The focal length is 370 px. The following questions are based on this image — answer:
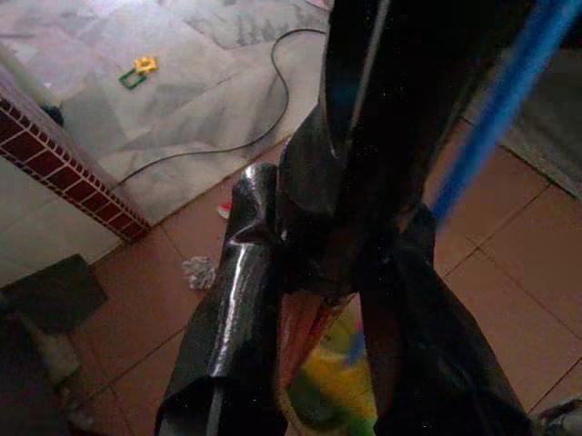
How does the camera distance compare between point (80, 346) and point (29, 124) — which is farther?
point (80, 346)

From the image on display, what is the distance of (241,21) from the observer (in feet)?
4.108

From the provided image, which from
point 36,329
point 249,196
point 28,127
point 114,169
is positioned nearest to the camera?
point 249,196

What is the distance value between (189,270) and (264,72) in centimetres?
65.5

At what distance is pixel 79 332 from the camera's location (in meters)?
0.881

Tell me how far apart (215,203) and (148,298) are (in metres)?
0.286

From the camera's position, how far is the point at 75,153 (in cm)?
74.9

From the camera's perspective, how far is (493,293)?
81.9 cm

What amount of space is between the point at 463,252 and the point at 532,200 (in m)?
0.227

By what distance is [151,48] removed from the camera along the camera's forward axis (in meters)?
1.251

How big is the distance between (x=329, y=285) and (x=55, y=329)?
38.70 inches

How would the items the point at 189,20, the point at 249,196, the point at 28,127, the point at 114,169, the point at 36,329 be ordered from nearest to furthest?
the point at 249,196
the point at 28,127
the point at 36,329
the point at 114,169
the point at 189,20

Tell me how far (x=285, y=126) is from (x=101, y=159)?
55.2cm

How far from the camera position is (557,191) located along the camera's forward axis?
901mm

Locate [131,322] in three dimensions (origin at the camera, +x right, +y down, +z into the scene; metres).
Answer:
(-0.384, 0.244, 0.875)

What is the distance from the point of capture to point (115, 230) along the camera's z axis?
895 millimetres

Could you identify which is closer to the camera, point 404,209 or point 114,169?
point 404,209

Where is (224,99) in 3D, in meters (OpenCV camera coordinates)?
(-0.209, -0.366, 1.120)

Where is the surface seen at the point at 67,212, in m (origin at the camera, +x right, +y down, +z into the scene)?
(-0.479, -0.016, 0.782)

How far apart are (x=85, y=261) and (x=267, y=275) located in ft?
3.287

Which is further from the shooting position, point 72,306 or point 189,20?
point 189,20

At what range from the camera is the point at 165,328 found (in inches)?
33.82

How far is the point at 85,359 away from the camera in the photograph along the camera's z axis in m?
0.857
